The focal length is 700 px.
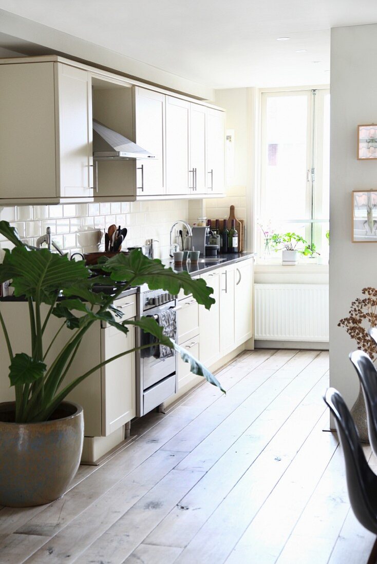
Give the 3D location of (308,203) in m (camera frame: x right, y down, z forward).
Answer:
(1.25, -0.82, 7.35)

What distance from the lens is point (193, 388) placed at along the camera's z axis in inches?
234

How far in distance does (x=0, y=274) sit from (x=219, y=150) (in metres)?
3.95

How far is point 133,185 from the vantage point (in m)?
5.20

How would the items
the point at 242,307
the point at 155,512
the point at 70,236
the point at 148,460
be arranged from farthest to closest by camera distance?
the point at 242,307 → the point at 70,236 → the point at 148,460 → the point at 155,512

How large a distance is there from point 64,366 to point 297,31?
2.60m

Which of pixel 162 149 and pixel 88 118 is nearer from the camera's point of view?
pixel 88 118

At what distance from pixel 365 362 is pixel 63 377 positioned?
173cm

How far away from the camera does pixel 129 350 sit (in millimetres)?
3521

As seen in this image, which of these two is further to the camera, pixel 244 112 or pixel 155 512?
pixel 244 112

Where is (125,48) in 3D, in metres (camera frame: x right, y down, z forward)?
(-0.45, -1.66, 4.97)

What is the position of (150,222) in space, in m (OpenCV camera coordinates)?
(-0.34, -0.54, 6.36)

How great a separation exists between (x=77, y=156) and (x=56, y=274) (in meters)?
1.31

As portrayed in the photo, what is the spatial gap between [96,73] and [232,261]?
7.95 ft

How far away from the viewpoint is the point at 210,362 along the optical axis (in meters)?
6.09

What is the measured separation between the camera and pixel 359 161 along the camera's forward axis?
4.55 metres

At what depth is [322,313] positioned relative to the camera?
7145mm

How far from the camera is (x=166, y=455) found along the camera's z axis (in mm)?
4312

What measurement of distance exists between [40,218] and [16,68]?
0.96 metres

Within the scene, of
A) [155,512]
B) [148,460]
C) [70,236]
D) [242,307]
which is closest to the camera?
[155,512]

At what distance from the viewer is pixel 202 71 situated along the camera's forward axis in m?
6.02

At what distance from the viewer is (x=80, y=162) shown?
4477 millimetres
